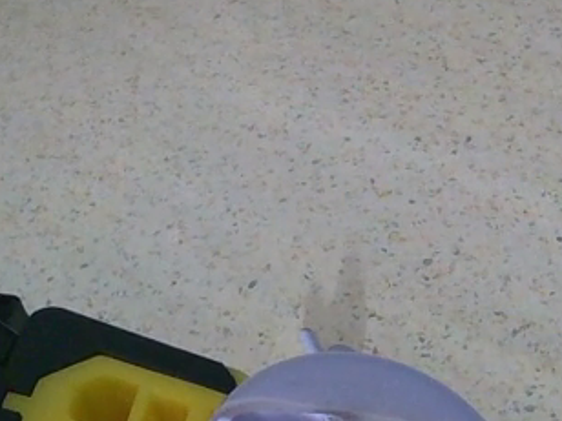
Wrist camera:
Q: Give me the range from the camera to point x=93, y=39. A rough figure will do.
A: About 52 cm.
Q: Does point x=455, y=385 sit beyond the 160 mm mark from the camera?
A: Yep.
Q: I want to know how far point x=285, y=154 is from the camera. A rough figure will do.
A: About 41 cm.
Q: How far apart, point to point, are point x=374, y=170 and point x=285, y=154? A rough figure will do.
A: About 5 cm.
